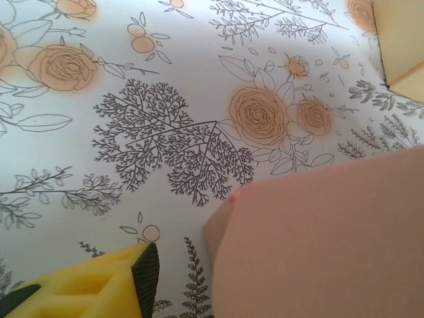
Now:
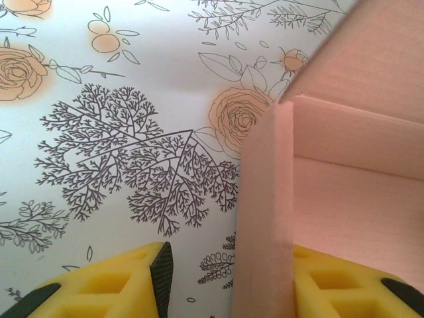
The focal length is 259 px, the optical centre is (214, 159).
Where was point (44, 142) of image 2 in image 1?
[98, 126]
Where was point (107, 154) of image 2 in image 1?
[149, 138]
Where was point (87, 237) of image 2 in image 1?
[137, 205]
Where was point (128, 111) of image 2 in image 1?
[164, 103]
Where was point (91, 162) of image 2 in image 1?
[137, 144]
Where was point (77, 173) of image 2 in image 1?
[126, 153]
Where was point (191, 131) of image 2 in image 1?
[216, 122]
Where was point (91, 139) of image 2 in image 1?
[136, 125]
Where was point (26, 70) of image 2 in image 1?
[79, 65]
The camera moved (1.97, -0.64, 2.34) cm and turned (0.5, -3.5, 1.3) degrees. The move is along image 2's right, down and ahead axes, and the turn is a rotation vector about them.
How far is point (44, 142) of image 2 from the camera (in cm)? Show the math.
Same point in image 1: (98, 126)
Lens distortion: small
Without the rotation = (98, 126) rotated by (-0.5, 3.5, -1.3) degrees = (116, 131)
Disparity in x = 116 - 44 = 72 px
Pixels from centre = 116 - 214 = -98 px
Depth = (focal length · move right - pixels from centre · move ahead) / disparity = (259 · 1.97 - (-98) · 2.34) / 72 = (510.23 - (-229.32)) / 72 = 739.55 / 72 = 10.3 cm
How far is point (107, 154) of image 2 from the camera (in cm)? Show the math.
Same point in image 1: (149, 138)
Lens distortion: small
Without the rotation = (149, 138) rotated by (-0.5, 3.5, -1.3) degrees = (165, 142)
Disparity in x = 165 - 107 = 58 px
Pixels from centre = 165 - 214 = -49 px
Depth = (focal length · move right - pixels from centre · move ahead) / disparity = (259 · 1.97 - (-49) · 2.34) / 58 = (510.23 - (-114.66)) / 58 = 624.89 / 58 = 10.8 cm
